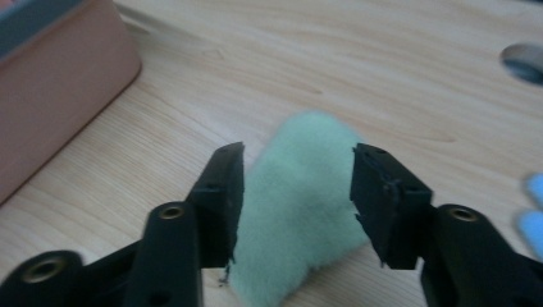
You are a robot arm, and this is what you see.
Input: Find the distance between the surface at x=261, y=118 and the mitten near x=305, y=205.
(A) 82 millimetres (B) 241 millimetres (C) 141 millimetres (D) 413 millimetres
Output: A
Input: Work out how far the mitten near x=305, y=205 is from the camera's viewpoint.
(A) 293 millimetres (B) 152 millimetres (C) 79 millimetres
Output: B
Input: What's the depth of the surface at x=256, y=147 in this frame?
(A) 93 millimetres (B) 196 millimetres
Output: B
